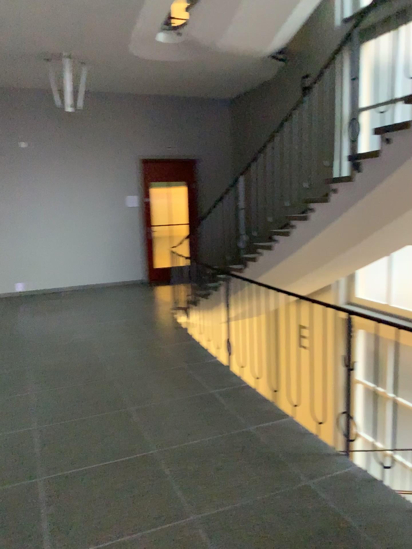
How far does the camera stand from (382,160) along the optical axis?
331cm

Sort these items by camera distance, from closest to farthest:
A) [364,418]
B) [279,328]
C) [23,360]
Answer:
[364,418] → [279,328] → [23,360]

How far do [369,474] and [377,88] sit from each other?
2.56 m

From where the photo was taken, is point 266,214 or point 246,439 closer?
point 246,439

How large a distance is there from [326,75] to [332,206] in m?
1.07

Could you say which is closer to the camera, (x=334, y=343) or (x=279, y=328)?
(x=334, y=343)

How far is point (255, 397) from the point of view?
3.65 meters

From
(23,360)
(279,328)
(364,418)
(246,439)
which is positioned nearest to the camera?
(364,418)

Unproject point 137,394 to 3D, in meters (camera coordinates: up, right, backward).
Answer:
(-1.03, -0.55, -3.72)

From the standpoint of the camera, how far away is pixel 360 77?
3.38 m

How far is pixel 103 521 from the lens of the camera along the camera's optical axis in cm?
225

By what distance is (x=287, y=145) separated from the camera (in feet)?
14.2

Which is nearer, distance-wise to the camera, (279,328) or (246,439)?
(246,439)

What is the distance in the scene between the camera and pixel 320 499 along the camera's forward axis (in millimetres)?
2367

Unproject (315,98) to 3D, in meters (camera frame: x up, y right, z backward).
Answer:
(1.45, 0.94, -3.90)

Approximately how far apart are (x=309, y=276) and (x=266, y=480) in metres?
2.73

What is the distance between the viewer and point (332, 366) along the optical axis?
9.15 ft

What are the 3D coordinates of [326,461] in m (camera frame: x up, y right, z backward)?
(-1.14, 0.72, -2.69)

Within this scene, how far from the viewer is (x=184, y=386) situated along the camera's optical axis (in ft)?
12.8

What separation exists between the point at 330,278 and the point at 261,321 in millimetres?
1715

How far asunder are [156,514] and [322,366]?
134cm

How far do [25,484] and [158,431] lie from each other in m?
0.89

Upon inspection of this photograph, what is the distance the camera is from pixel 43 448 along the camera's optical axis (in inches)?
115
